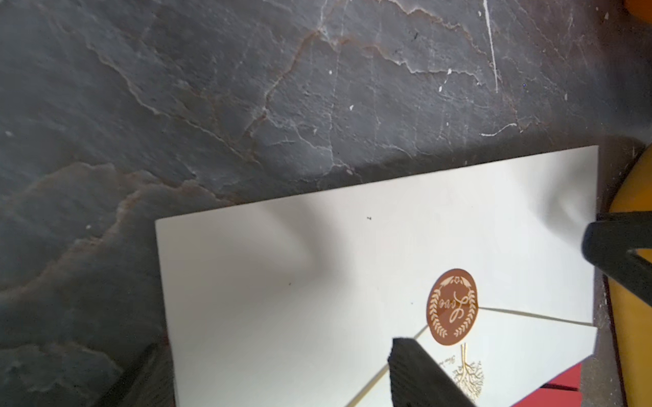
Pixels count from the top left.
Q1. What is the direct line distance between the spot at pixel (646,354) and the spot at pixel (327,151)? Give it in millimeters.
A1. My estimate is 309 mm.

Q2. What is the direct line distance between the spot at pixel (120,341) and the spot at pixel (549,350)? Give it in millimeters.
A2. My estimate is 239 mm.

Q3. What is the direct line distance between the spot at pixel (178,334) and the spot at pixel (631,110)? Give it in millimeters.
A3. My estimate is 355 mm.

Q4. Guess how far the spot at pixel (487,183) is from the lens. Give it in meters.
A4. 0.180 m or so.

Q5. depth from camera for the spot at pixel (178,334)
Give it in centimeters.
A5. The spot at pixel (178,334) sits about 9.8 cm away.

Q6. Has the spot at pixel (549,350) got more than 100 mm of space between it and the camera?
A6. yes

